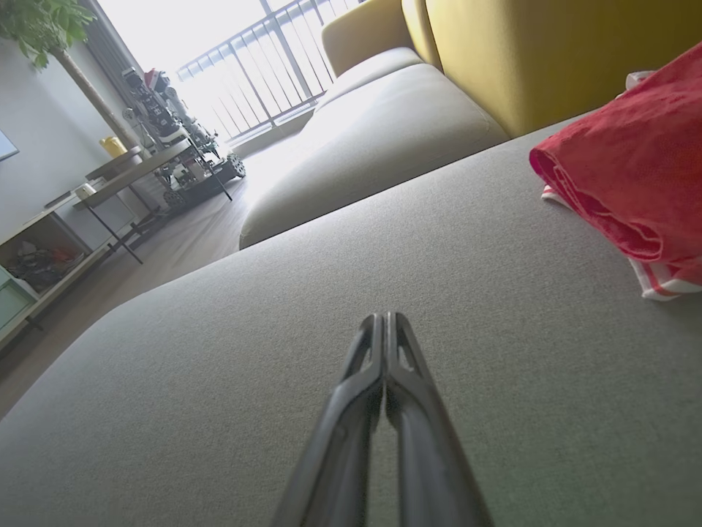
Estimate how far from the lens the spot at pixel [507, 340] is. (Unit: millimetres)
Maybe 200 mm.

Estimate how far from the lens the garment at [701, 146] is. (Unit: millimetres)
Maybe 181 mm.

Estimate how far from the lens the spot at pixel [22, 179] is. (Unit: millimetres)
Maybe 2559 mm.

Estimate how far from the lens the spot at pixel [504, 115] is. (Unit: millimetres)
Maybe 619 mm.

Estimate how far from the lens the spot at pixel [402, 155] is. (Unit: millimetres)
Maybe 636 mm.

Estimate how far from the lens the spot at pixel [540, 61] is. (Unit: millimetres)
Maybe 486 mm.

